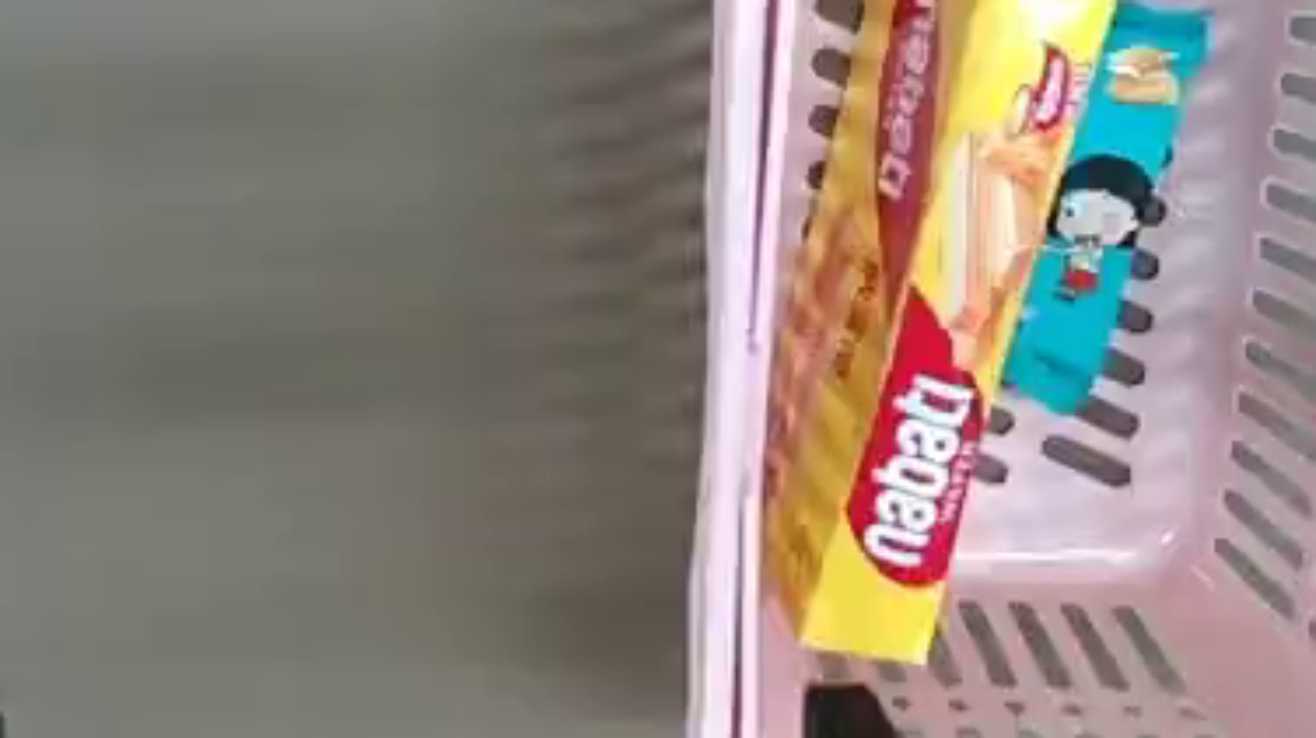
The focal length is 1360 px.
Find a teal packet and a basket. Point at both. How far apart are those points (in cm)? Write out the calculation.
Teal packet: at (1153, 57), depth ≈ 39.0 cm
Basket: at (1268, 662), depth ≈ 39.8 cm
Gap across the image ≈ 18.3 cm
Depth gap = 39.8 - 39.0 = 0.8 cm
Distance = √(gap across the image² + depth gap²) = √(18.3² + 0.8²) = 18.3 cm
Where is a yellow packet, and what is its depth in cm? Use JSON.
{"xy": [988, 15], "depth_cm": 32.8}
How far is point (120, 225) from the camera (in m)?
0.456
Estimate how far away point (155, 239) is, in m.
0.456
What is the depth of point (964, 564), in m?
0.463
